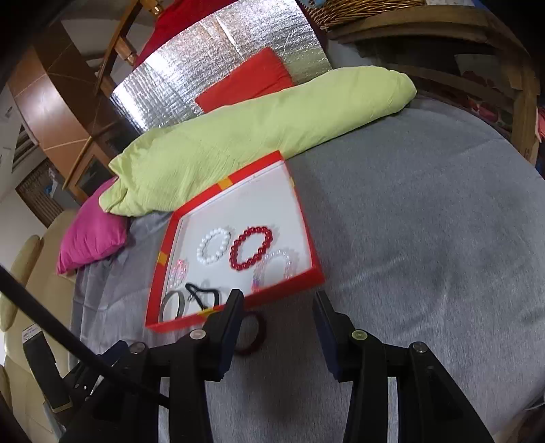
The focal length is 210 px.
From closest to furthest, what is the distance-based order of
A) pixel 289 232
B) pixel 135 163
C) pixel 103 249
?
pixel 289 232 < pixel 135 163 < pixel 103 249

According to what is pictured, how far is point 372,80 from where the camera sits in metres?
0.282

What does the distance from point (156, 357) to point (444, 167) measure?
0.344 metres

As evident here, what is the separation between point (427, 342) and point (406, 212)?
14.2 centimetres

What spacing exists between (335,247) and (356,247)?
0.075ft

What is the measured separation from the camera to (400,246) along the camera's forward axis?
0.601 ft

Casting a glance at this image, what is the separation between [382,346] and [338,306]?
0.372 feet

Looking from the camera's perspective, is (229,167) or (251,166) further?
(229,167)

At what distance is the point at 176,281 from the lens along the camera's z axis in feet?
1.041

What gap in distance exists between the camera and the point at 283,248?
0.810 feet

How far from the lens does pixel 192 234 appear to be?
1.249 ft

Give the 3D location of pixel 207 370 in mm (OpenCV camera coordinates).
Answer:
(-26, 49, 64)

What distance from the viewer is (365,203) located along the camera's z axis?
23.8cm

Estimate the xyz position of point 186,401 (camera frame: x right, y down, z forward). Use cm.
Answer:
(-2.7, 4.8, 4.4)

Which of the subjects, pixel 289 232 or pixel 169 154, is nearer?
pixel 289 232

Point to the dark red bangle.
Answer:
(253, 332)

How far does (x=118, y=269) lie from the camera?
53.9 cm

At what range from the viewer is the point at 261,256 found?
0.254 m
